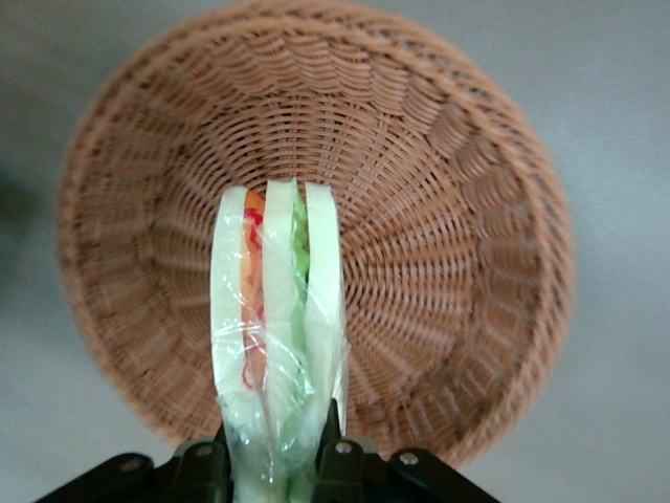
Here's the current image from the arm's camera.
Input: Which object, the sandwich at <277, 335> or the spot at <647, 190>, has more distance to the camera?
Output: spot at <647, 190>
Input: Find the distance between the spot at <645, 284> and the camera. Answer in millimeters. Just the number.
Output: 249
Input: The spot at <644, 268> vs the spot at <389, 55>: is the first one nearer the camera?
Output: No.
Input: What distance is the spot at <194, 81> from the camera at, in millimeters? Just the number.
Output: 219
